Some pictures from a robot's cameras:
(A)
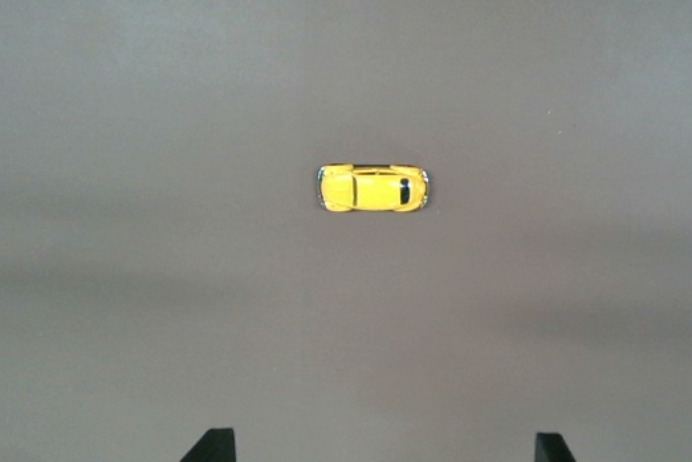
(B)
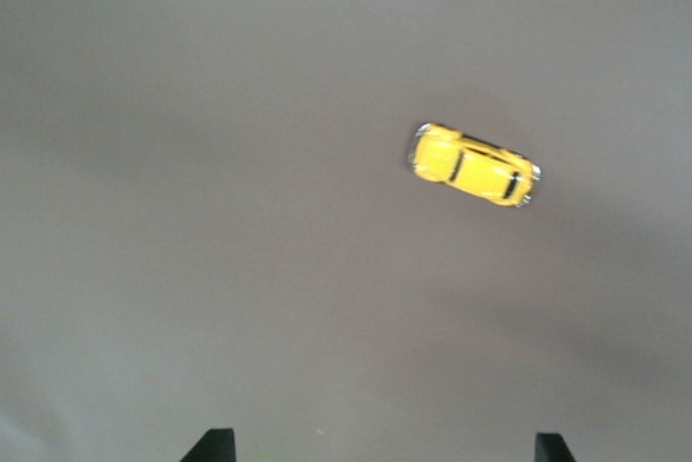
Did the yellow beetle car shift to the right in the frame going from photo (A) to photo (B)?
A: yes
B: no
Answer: A
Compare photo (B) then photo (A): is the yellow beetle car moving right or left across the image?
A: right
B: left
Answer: B
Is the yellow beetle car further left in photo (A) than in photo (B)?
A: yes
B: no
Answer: A
